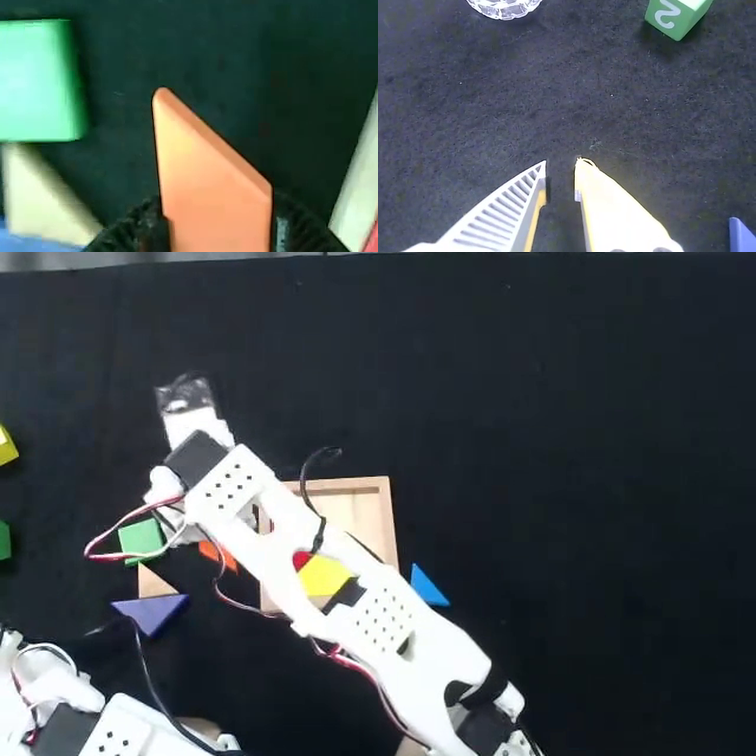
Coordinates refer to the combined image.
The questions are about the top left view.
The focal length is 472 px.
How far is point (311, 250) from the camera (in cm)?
10.8
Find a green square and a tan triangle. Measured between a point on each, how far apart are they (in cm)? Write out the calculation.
Green square: at (7, 80), depth ≈ 14.7 cm
Tan triangle: at (39, 202), depth ≈ 16.6 cm
Gap in the image plane ≈ 4.0 cm
Depth gap = 16.6 − 14.7 = 1.9 cm
Straight-line distance = √(gap in the image plane² + depth gap²) = √(4.0² + 1.9²) = 4.4 cm
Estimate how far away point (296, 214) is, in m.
0.121
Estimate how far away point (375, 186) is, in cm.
15.2
